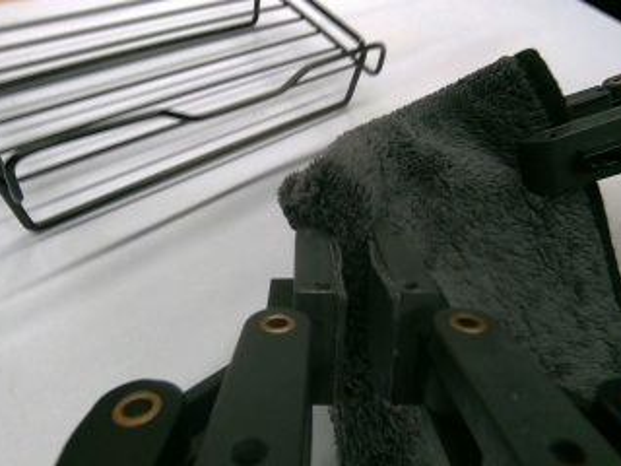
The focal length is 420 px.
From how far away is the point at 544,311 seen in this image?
0.524 feet

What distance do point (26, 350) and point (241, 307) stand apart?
0.272ft

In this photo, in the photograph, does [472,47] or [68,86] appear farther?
[472,47]

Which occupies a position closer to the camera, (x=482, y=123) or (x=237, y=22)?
(x=482, y=123)

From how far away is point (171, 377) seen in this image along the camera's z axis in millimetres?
160

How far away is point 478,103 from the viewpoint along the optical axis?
16.4 cm

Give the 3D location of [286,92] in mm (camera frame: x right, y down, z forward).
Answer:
(-16, -94, 279)

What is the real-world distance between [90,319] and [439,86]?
27.9cm

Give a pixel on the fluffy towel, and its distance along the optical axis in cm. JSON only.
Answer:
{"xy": [464, 224], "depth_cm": 14.9}

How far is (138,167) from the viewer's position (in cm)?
21.8

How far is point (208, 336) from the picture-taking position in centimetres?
17.2

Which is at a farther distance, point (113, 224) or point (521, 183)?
point (113, 224)

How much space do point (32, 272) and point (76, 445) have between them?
0.15 meters

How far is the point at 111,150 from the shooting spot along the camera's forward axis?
8.73 inches

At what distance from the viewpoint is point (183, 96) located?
0.26 meters

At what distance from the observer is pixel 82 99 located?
0.24 metres

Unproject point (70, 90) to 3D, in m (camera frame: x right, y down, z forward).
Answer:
(-0.141, -0.084, 0.243)

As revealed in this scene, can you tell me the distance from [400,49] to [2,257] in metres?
0.31
